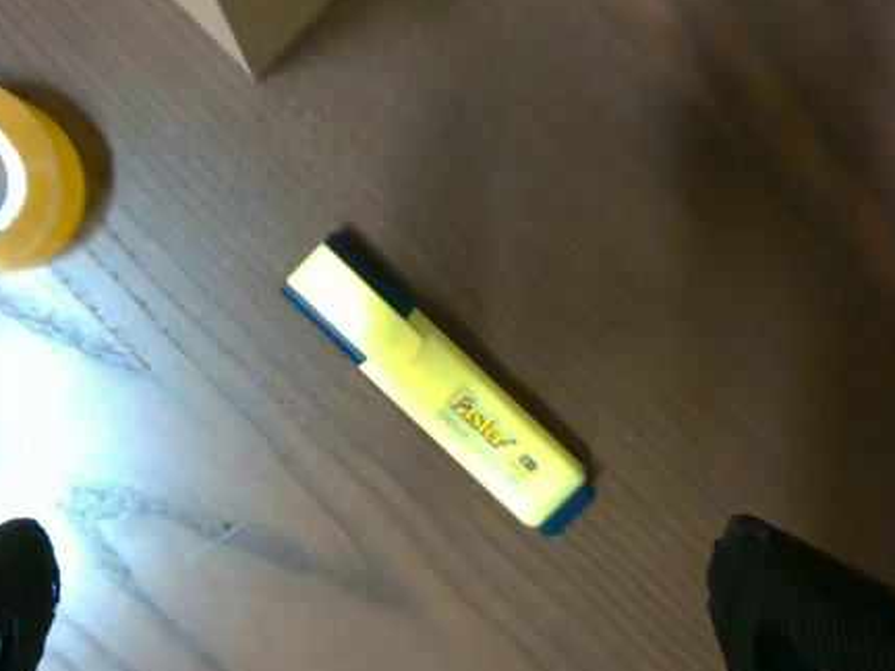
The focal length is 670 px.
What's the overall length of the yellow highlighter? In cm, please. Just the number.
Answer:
11.4
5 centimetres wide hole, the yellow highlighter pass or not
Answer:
Yes.
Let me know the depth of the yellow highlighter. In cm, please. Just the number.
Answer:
20.2
